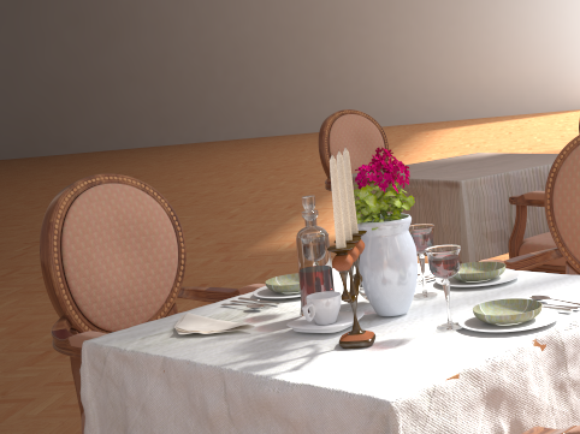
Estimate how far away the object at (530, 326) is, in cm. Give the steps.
Endpoints: (460, 328), (556, 317)
True size ~ 16.3 cm
Apparent size = sqrt((556 - 460)**2 + (328 - 317)**2) = 97 px
Focal length ~ 1070 px
Depth = focal length * true size / apparent size = 1070 * 16.3 / 97 = 179.8 cm
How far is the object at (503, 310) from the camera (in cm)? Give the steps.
Endpoints: (473, 314), (541, 308)
True size ~ 11.6 cm
Apparent size = sqrt((541 - 473)**2 + (314 - 308)**2) = 68 px
Depth = focal length * true size / apparent size = 1070 * 11.6 / 68 = 182.5 cm
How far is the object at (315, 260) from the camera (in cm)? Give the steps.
Endpoints: (312, 196), (321, 325)
True size ~ 24.1 cm
Apparent size = sqrt((321 - 312)**2 + (325 - 196)**2) = 129 px
Depth = focal length * true size / apparent size = 1070 * 24.1 / 129 = 199.9 cm
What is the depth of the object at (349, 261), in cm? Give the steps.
Endpoints: (342, 150), (359, 348)
True size ~ 32.9 cm
Apparent size = sqrt((359 - 342)**2 + (348 - 150)**2) = 199 px
Depth = focal length * true size / apparent size = 1070 * 32.9 / 199 = 176.9 cm
